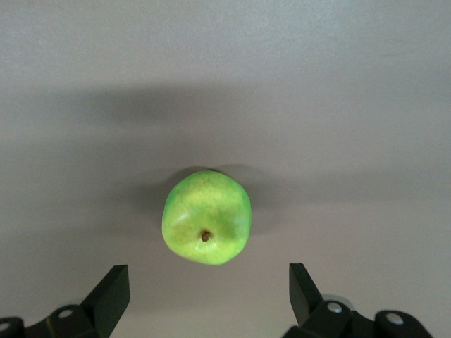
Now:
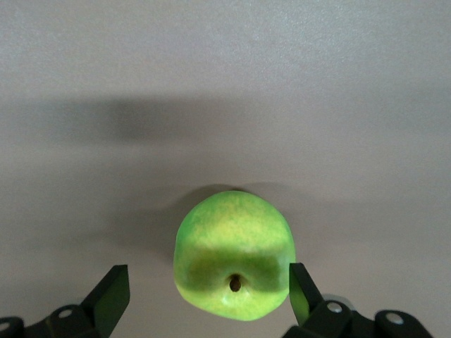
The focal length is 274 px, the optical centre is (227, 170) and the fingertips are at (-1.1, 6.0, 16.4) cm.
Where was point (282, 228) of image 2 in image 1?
[238, 196]
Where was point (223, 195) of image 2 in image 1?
[197, 174]
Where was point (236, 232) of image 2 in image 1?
[203, 199]
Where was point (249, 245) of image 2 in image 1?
[212, 208]
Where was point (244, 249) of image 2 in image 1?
[209, 210]
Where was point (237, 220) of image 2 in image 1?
[204, 190]
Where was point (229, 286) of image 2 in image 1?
[201, 238]
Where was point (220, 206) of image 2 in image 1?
[193, 181]
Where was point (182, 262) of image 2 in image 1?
[166, 221]
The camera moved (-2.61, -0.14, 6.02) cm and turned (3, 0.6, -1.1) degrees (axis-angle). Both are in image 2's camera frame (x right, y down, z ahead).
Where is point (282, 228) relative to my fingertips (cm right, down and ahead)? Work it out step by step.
Match in image 1: (238, 196)
Lens distortion: small
With the camera's turn undone = (238, 196) rotated by (-3, -0.6, 1.1) degrees = (235, 211)
Disparity in x = 235 - 282 = -47 px
Pixels from centre = 235 - 227 = 8 px
Depth = (focal length * move right - pixels from centre * move ahead) / disparity = (274 * (-2.61) - 8 * 6.02) / (-47) = (-715.14 - 48.16) / (-47) = -763.3 / (-47) = 16.2 cm
Right of the camera = (x - centre x) * depth / focal length = (282 - 227) * 16.2 / 274 = 3.3 cm
Down from the camera = (y - centre y) * depth / focal length = (228 - 170) * 16.2 / 274 = 3.4 cm
From the fingertips = (right, down, depth) - fingertips = (3.3, 3.4, 16.2) - (-1.1, 6.0, 16.4) = (4.4, -2.6, -0.2) cm
Is that point where the fingertips would close? no
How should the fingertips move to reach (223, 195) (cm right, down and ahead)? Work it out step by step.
Match in image 1: (197, 174)
Lens distortion: small
With the camera's turn undone = (197, 174) rotated by (-3, -0.6, 1.1) degrees = (194, 188)
Disparity in x = 194 - 223 = -29 px
Pixels from centre = 194 - 227 = -33 px
Depth = (focal length * move right - pixels from centre * move ahead) / disparity = (274 * (-2.61) - (-33) * 6.02) / (-29) = (-715.14 - (-198.66)) / (-29) = -516.48 / (-29) = 17.8 cm
Right of the camera = (x - centre x) * depth / focal length = (223 - 227) * 17.8 / 274 = -0.3 cm
Down from the camera = (y - centre y) * depth / focal length = (195 - 170) * 17.8 / 274 = 1.6 cm
From the fingertips = (right, down, depth) - fingertips = (-0.3, 1.6, 17.8) - (-1.1, 6.0, 16.4) = (0.8, -4.4, 1.4) cm
Is that point where the fingertips would close? no
